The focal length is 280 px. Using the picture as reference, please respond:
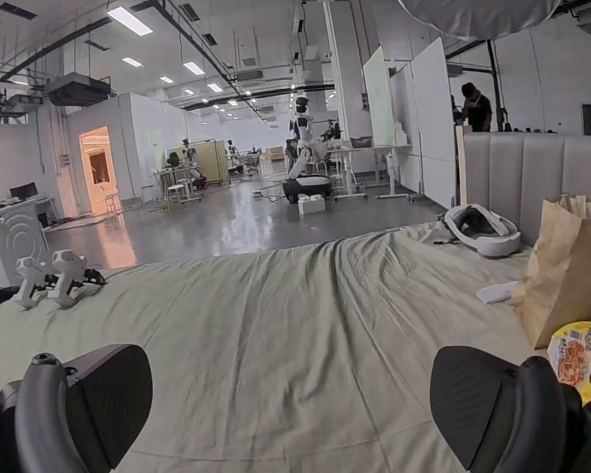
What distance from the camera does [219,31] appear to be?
18.245 feet

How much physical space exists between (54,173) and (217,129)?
14.456 ft

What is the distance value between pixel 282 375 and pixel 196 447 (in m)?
0.184

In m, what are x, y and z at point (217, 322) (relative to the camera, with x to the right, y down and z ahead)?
(-0.176, 0.196, 0.602)

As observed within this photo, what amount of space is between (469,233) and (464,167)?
322 mm

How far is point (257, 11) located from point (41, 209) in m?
6.944

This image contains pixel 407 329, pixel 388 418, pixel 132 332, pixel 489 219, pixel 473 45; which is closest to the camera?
pixel 388 418

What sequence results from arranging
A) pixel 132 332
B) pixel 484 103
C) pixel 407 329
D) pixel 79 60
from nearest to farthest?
pixel 407 329, pixel 132 332, pixel 484 103, pixel 79 60

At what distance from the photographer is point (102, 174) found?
6.039 meters

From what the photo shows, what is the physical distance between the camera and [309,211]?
3451mm

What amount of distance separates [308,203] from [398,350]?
3036 mm

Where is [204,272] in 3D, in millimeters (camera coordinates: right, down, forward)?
(-294, 119, 878)

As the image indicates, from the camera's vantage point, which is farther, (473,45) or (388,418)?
(473,45)

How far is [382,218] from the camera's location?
115.06 inches

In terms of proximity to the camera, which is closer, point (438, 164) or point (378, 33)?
point (438, 164)

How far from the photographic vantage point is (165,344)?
0.529 metres

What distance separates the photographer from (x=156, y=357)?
1.597 ft

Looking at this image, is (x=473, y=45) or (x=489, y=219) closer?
(x=489, y=219)

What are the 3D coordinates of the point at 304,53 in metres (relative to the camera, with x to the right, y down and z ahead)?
(0.257, -4.568, 6.074)

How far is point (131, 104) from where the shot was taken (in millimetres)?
5583

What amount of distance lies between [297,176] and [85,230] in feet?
14.001

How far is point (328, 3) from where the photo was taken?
4.510 m

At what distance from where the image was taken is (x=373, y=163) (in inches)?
198.26
